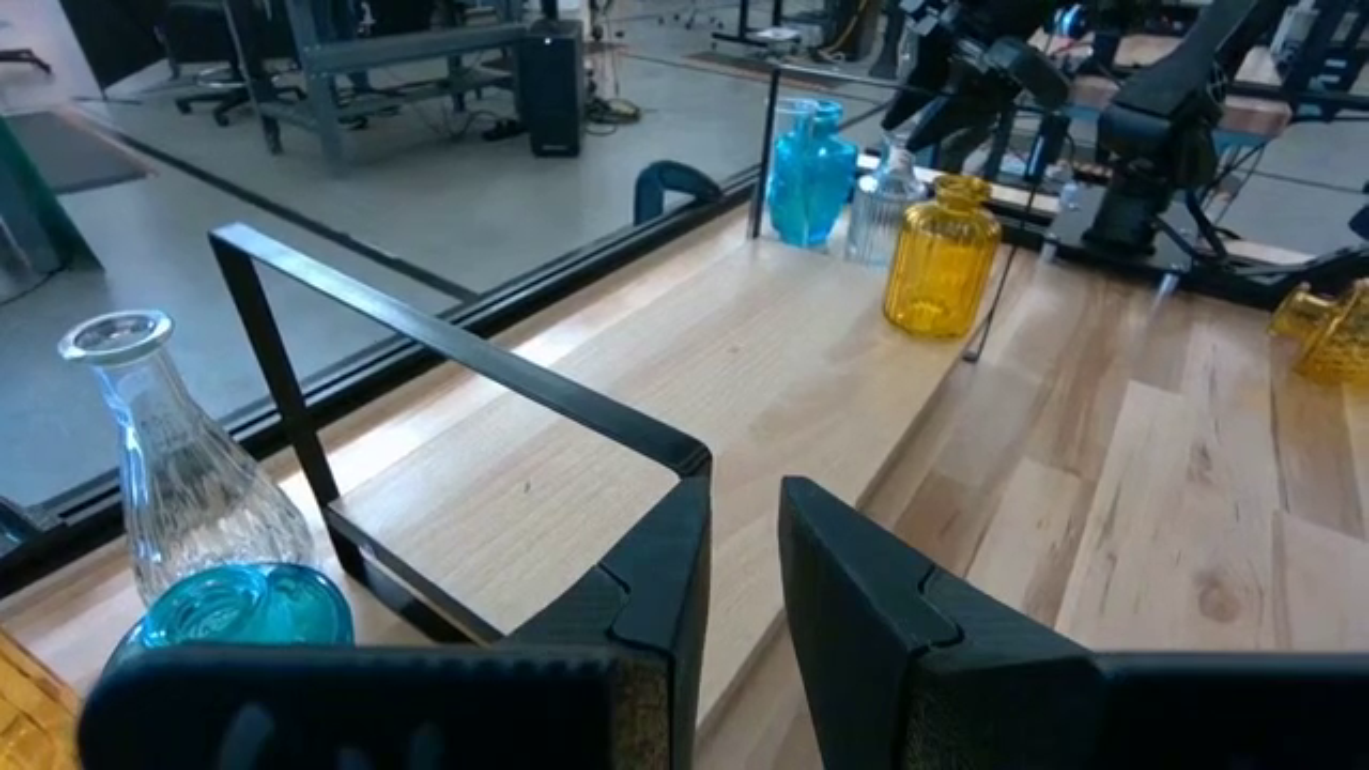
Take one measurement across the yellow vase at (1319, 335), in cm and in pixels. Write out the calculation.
Physical size ≈ 6.5 cm
Endpoints: (1319, 296), (1319, 381)
Size in the image = 381 - 296 = 85 px
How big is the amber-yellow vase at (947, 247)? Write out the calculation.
Physical size ≈ 10.1 cm
Endpoints: (923, 334), (966, 179)
Size in the image = √((966 - 923)² + (334 - 179)²) = 161 px
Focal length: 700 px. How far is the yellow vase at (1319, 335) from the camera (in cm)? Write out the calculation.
Distance from the camera = focal length · physical size / size in the image = 700 · 6.5 / 85 = 53.5 cm
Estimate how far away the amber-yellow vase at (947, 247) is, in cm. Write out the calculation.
Distance from the camera = focal length · physical size / size in the image = 700 · 10.1 / 161 = 43.9 cm
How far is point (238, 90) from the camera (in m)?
4.102
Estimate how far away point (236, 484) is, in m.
0.277
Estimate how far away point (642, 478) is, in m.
0.339
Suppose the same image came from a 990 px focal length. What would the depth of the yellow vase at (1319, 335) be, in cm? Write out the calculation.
Distance from the camera = focal length · physical size / size in the image = 990 · 6.5 / 85 = 75.7 cm
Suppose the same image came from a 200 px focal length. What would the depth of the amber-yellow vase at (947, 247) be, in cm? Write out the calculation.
Distance from the camera = focal length · physical size / size in the image = 200 · 10.1 / 161 = 12.5 cm
